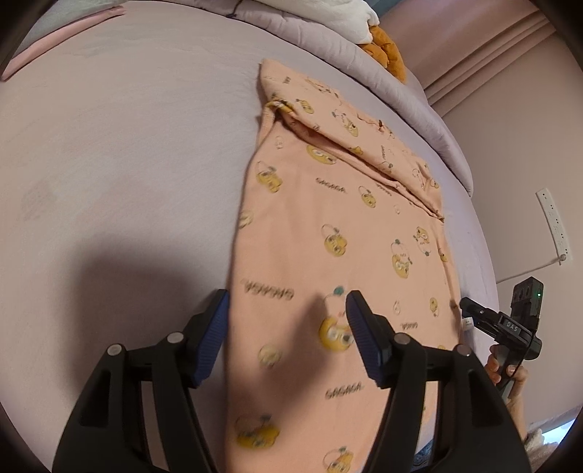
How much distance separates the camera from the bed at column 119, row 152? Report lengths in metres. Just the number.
0.100
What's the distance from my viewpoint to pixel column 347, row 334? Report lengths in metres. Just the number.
0.139
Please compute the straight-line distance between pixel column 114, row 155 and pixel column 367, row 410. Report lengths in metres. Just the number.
0.241
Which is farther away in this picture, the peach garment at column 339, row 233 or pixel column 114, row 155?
peach garment at column 339, row 233
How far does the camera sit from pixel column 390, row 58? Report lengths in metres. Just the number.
0.496
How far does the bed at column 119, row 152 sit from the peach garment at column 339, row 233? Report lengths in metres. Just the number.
0.169
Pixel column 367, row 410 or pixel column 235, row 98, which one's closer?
pixel column 367, row 410
